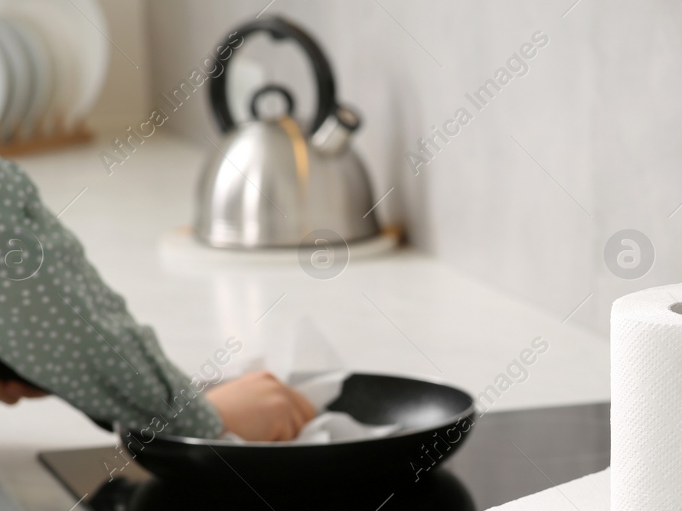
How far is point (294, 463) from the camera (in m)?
1.99
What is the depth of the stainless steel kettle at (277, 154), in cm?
356.7
